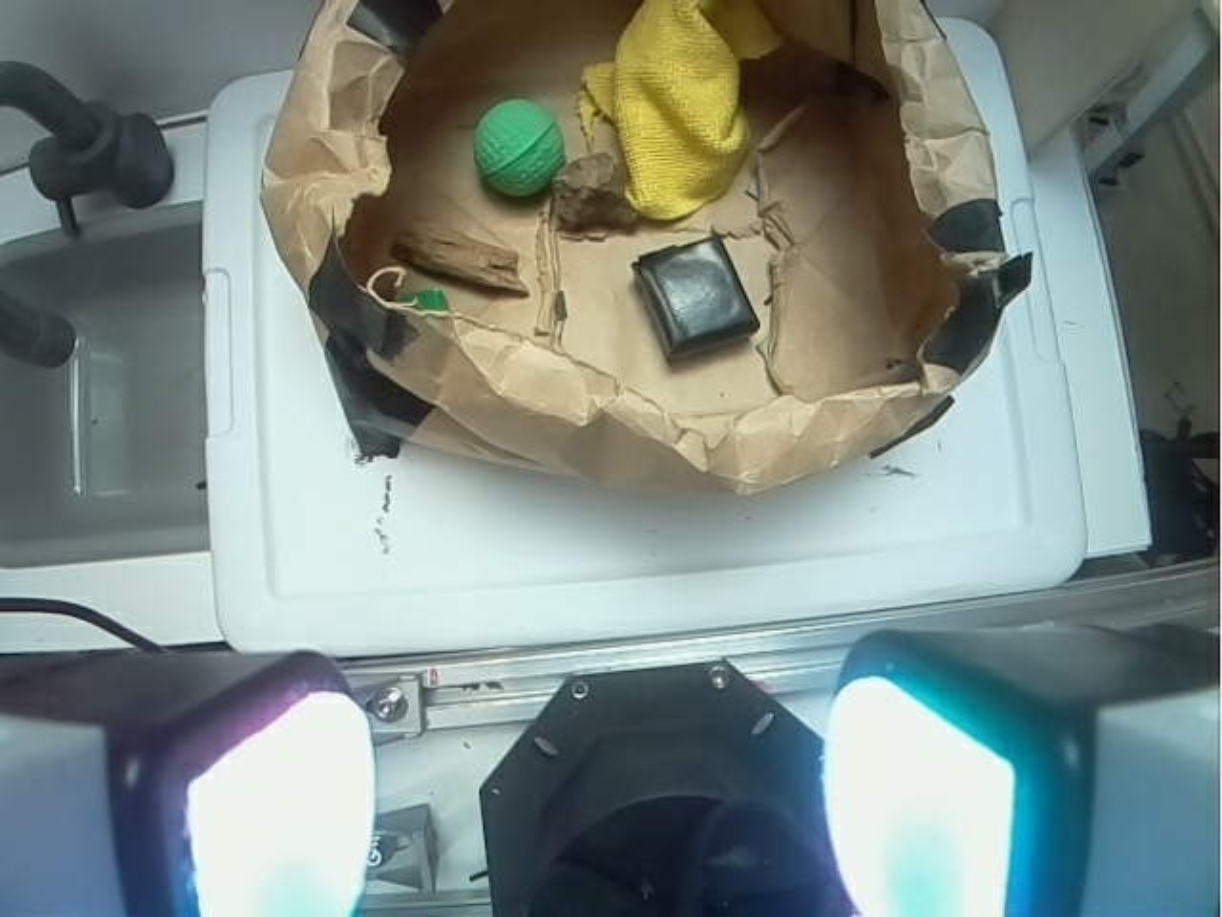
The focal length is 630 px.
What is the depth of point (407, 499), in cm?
28.0
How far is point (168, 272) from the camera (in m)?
0.307
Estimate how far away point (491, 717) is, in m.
0.270
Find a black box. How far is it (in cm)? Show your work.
Pixel: (697, 295)
Edge pixels: (676, 248), (715, 347)
Span in the image = sqrt((715 - 676)**2 + (347 - 248)**2) = 106 px
True span ~ 4.6 cm
Depth = focal length * true span / span in the image = 630 * 4.6 / 106 = 27.3 cm
